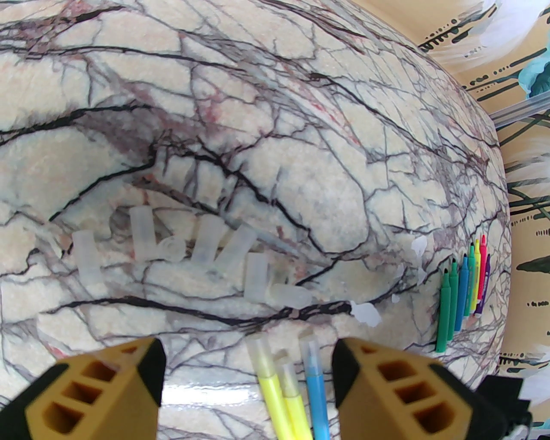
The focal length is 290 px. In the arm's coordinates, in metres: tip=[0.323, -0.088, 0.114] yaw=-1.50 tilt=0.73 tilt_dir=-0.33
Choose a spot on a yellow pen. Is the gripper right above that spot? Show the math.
Yellow pen: pixel (260, 355)
Where the gripper would land: (184, 305)
Offset right in the picture ~ 0.055 m
Offset up in the picture ~ -0.041 m
Picture right, in the arm's axes = (cos(yaw), sin(yaw)) = (cos(-1.50), sin(-1.50)) = (0.071, -0.997)
Picture up, in the arm's axes = (-sin(yaw), cos(yaw)) = (0.997, 0.071)
Move = offset right * picture right + offset up * picture up = 0.055 * (0.071, -0.997) + (-0.041) * (0.997, 0.071) = (-0.037, -0.058) m
Target = tip + move = (0.323, -0.088) + (-0.037, -0.058) = (0.286, -0.146) m
Length of the move = sqrt((-0.037)**2 + (-0.058)**2) = 0.069 m
Lined up (within 0.02 m)? 0.069 >= 0.02, so no
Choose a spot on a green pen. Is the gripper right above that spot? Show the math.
Green pen: pixel (453, 278)
Where the gripper would land: (184, 305)
Offset right in the picture ~ 0.344 m
Offset up in the picture ~ -0.007 m, ignoring height (the point only appears above the landing spot because of the viewpoint)
Picture right, in the arm's axes = (cos(yaw), sin(yaw)) = (cos(-1.50), sin(-1.50)) = (0.071, -0.997)
Picture up, in the arm's axes = (-sin(yaw), cos(yaw)) = (0.997, 0.071)
Move = offset right * picture right + offset up * picture up = 0.344 * (0.071, -0.997) + (-0.007) * (0.997, 0.071) = (0.017, -0.343) m
Target = tip + move = (0.323, -0.088) + (0.017, -0.343) = (0.340, -0.431) m
Length of the move = sqrt(0.017**2 + (-0.343)**2) = 0.343 m
Lined up (within 0.02 m)? 0.343 >= 0.02, so no
